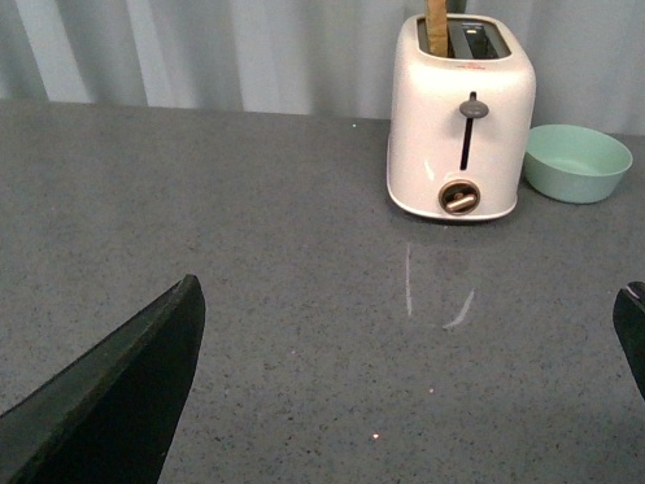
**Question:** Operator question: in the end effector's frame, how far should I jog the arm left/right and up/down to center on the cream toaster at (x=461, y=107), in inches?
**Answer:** Right by 3.1 in, down by 3.6 in.

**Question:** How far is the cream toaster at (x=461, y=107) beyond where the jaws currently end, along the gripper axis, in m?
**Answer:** 0.338 m.

